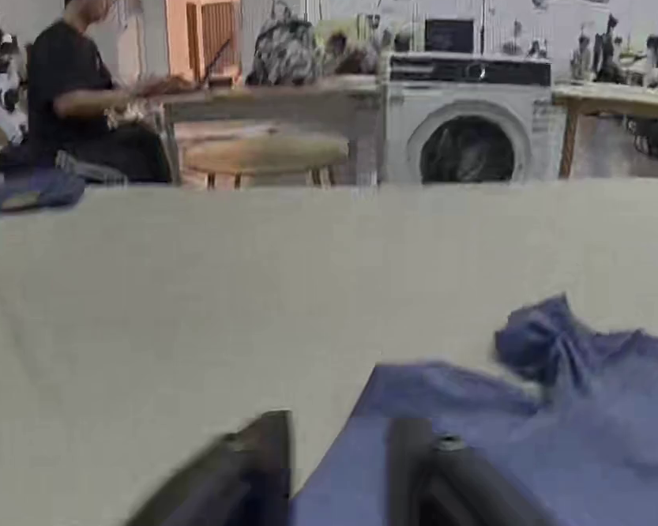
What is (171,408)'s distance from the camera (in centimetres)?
39.7

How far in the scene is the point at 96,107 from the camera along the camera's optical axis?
1.426 m

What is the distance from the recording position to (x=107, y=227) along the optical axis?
0.782 metres

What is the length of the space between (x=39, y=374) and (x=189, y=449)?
0.671 feet

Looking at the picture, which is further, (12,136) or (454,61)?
(12,136)

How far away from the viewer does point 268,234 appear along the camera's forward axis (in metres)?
0.765

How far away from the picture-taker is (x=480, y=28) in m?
7.071

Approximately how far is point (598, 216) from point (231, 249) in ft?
2.317

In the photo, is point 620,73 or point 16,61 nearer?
point 16,61

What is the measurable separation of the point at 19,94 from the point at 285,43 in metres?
2.935

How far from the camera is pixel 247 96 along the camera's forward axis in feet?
4.985

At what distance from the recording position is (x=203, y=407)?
0.401 metres

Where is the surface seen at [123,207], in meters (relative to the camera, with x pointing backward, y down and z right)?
(-0.895, -0.112, -0.440)

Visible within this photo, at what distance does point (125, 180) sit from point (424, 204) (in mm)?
1023

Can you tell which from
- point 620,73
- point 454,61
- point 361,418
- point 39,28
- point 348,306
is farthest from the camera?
point 620,73

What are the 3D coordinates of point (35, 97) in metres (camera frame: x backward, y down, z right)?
(-1.351, -0.581, -1.083)

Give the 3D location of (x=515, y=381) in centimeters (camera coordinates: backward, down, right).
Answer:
(-41.8, 12.2, 18.5)

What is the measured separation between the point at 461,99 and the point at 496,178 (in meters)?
0.332

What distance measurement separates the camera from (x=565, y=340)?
413 mm

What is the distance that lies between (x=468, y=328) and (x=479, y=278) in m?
0.126

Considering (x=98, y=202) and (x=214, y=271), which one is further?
(x=98, y=202)

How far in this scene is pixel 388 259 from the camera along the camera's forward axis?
0.674m

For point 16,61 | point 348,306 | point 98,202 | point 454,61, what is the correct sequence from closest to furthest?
point 348,306, point 98,202, point 454,61, point 16,61
